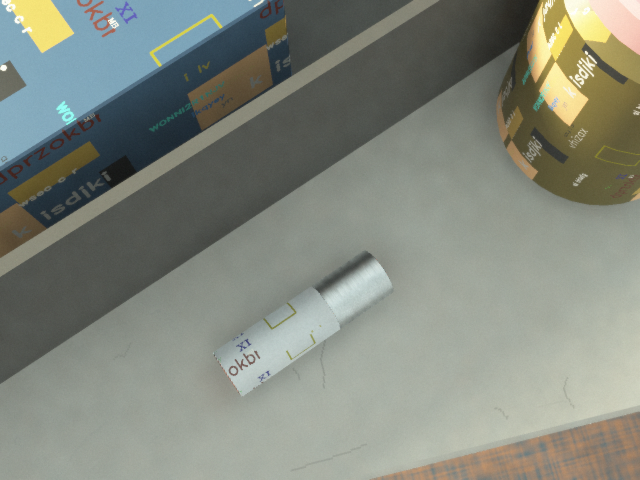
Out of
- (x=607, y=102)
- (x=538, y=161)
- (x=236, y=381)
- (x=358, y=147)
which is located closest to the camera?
(x=607, y=102)

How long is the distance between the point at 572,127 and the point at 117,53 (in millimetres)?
146

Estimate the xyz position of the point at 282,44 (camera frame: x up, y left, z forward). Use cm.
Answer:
(6.8, 1.3, 27.0)

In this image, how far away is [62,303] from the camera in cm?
25.0

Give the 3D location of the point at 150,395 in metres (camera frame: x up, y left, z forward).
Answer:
(-0.055, 0.060, 0.274)

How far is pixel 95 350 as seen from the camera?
0.915 ft

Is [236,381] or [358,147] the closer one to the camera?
[236,381]

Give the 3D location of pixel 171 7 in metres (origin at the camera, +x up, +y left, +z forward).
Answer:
(0.072, 0.046, 0.242)

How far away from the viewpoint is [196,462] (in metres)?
0.267

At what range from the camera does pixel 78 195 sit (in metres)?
0.268

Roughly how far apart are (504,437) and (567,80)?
123 mm

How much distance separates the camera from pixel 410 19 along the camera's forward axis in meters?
0.237

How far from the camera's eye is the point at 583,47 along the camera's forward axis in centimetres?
22.1

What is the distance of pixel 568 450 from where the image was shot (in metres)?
1.074

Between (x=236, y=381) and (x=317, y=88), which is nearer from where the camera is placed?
(x=317, y=88)

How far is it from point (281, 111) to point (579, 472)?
3.202ft

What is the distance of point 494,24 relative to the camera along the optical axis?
0.285 meters

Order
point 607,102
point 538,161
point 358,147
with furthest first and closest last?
1. point 358,147
2. point 538,161
3. point 607,102

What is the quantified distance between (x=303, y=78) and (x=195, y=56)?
0.038 metres

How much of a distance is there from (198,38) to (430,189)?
109 mm

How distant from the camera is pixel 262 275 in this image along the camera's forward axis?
0.288 metres

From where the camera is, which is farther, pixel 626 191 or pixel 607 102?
pixel 626 191

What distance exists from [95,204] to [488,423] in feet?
0.502
